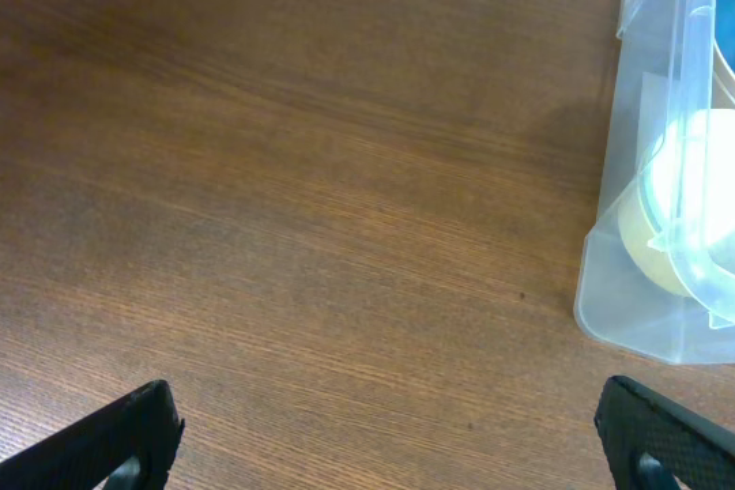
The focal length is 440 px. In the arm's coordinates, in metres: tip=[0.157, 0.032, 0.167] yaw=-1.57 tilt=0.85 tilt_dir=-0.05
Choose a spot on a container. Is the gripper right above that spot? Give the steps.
Container: pixel (681, 206)
Where the gripper would land: (372, 420)
Error right in the picture ≈ 0.122 m
Error up in the picture ≈ 0.081 m
Picture right, in the arm's axes = (cos(yaw), sin(yaw)) = (cos(-1.57), sin(-1.57)) = (0.001, -1.000)
Picture up, in the arm's axes = (-sin(yaw), cos(yaw)) = (1.000, 0.001)
Move = error right · picture right + error up · picture up = 0.122 · (0.001, -1.000) + 0.081 · (1.000, 0.001) = (0.081, -0.122) m
Target = tip + move = (0.157, 0.032) + (0.081, -0.122) = (0.238, -0.090) m
Length of the move = √(0.081² + (-0.122)²) = 0.146 m
Lined up (within 0.02 m)? 0.146 ≥ 0.02, so no
